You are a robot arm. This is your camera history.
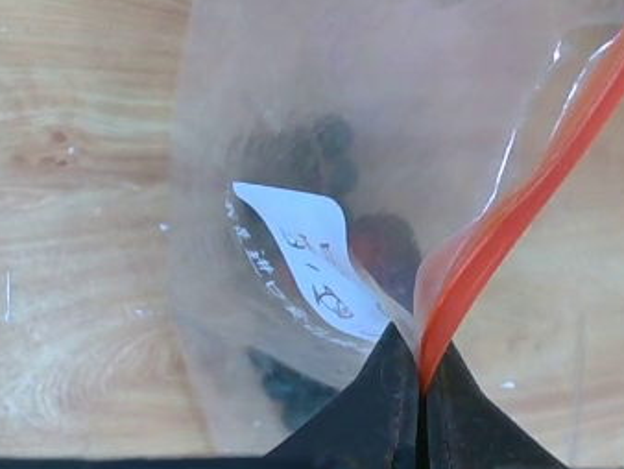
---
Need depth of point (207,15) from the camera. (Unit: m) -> It's roughly 0.35m from the lens.
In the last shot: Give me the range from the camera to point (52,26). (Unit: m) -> About 0.34m from the camera.
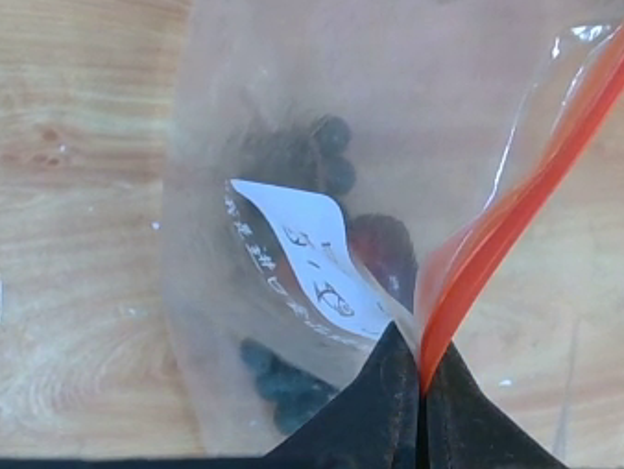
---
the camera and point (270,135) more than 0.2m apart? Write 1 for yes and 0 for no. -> 1
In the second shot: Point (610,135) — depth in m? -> Estimated at 0.39m.
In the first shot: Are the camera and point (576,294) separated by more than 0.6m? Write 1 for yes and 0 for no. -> 0
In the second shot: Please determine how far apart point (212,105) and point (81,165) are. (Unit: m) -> It's about 0.06m.
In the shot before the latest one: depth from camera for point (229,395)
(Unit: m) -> Around 0.35m.
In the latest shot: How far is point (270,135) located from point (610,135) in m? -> Best guess: 0.19m.
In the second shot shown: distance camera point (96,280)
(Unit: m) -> I'd estimate 0.34m.
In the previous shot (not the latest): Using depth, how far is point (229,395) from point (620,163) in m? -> It comes to 0.25m.
